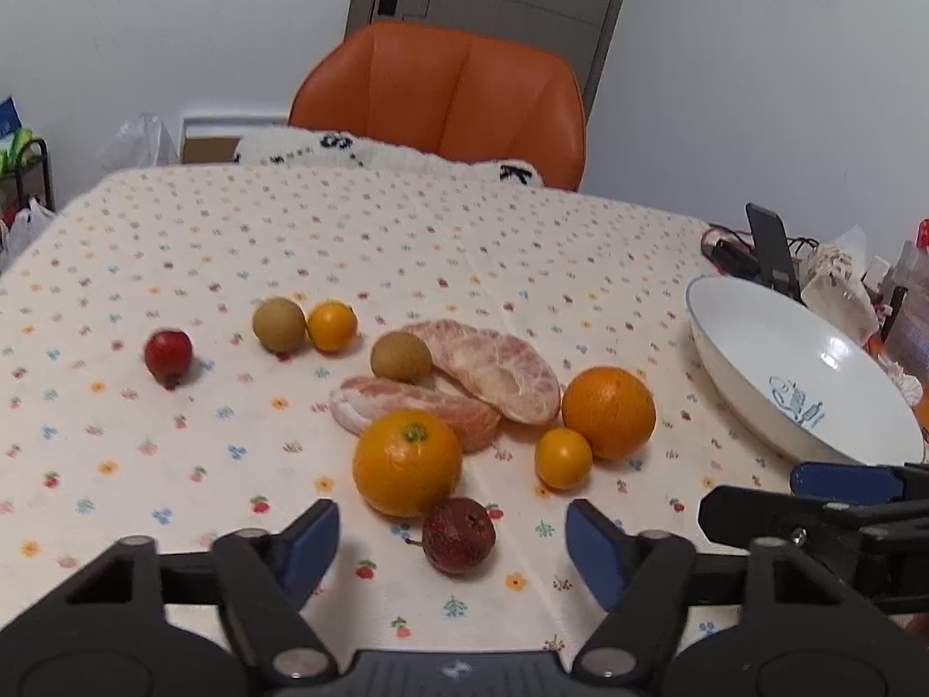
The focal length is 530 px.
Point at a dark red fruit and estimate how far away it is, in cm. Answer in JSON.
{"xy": [458, 532], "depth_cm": 16.5}
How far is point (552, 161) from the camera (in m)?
0.72
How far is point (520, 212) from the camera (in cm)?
46.9
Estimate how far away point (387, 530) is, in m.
0.18
